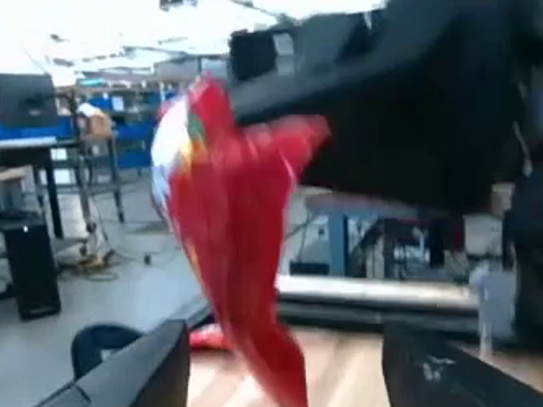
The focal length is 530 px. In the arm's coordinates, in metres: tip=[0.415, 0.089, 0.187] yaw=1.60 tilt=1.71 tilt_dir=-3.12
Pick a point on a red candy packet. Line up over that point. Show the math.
Red candy packet: at (228, 167)
Going straight down, the gripper lands at: (292, 348)
Gap right in the picture: about -0.010 m
Gap up in the picture: about -0.002 m
Picture right, in the arm's axes = (cos(yaw), sin(yaw)) = (cos(1.60), sin(1.60)) = (-0.029, 1.000)
Picture up, in the arm's axes = (-sin(yaw), cos(yaw)) = (-1.000, -0.029)
Move = gap right * picture right + gap up * picture up = -0.010 * (-0.029, 1.000) + (-0.002) * (-1.000, -0.029) = (0.002, -0.010) m
Goal = tip + move = (0.415, 0.089) + (0.002, -0.010) = (0.417, 0.079) m
Length of the move = sqrt(0.002^2 + (-0.010)^2) = 0.010 m
Lined up before moving (within 0.02 m)? 0.010 < 0.02, so yes
